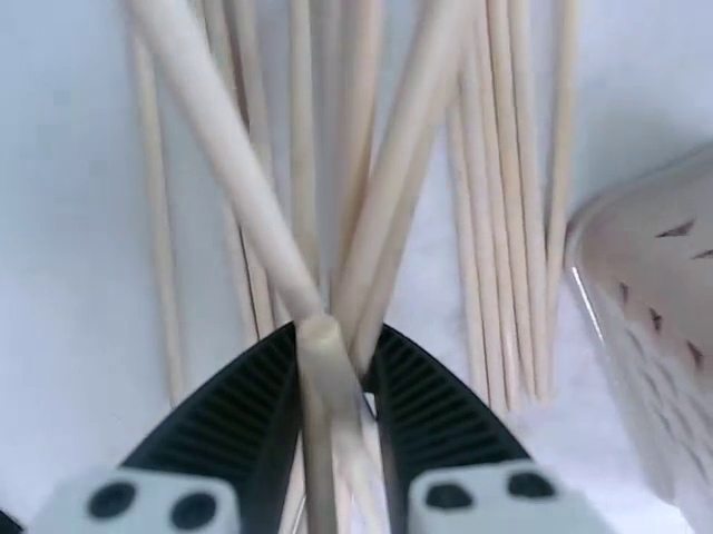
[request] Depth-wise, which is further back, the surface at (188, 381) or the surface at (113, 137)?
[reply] the surface at (188, 381)
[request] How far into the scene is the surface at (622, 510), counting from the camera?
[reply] 220 millimetres or so.
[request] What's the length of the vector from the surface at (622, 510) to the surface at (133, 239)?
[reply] 231 millimetres
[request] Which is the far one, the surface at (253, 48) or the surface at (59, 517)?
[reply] I'd go with the surface at (253, 48).
